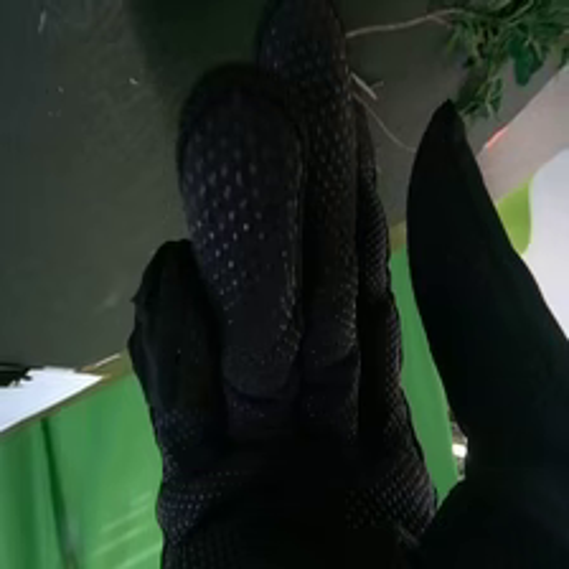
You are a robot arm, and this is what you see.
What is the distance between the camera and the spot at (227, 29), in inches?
3.6 inches
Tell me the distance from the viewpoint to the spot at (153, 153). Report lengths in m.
0.121 meters
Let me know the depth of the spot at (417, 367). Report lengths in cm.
123.5 centimeters
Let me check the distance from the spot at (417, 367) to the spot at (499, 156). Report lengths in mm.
1020 millimeters
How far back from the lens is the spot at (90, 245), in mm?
149 millimeters
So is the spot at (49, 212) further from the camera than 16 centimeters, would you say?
nope
